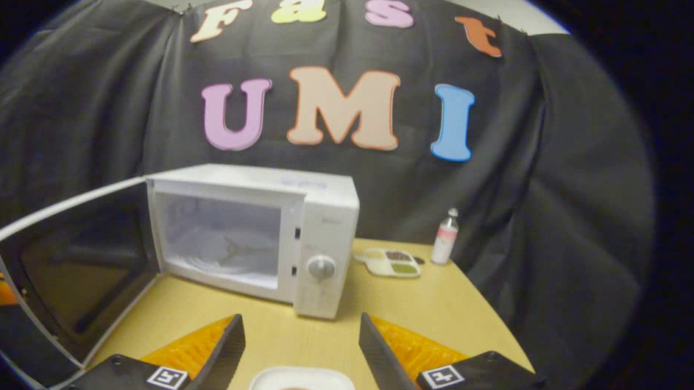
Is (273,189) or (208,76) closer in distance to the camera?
(273,189)

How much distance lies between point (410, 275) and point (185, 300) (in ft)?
1.727

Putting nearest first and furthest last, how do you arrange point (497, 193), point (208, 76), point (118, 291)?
point (118, 291) → point (208, 76) → point (497, 193)

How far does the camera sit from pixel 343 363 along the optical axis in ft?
0.902

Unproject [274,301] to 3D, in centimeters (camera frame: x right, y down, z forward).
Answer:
(-13.6, 23.8, 40.4)

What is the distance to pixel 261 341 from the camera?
292 millimetres

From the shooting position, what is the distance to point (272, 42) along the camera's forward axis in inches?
26.42

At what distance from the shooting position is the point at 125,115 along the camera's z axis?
0.637 meters

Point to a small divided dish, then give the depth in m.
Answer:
(391, 261), 0.620 m

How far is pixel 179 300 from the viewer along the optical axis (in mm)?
324

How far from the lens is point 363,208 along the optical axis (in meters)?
0.850

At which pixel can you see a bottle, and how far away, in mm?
(444, 236), 655 mm

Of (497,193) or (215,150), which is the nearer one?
(215,150)

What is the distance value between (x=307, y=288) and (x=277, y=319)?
0.100 meters

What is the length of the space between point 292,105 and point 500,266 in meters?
1.207

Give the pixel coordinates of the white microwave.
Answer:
[319,207]

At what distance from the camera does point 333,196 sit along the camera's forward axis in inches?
14.34

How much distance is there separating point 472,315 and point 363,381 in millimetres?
328

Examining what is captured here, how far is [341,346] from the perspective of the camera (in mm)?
313

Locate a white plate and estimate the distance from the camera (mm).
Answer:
(340, 384), 228 mm

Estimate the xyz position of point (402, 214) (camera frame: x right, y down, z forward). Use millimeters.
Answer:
(209, 79, 866)
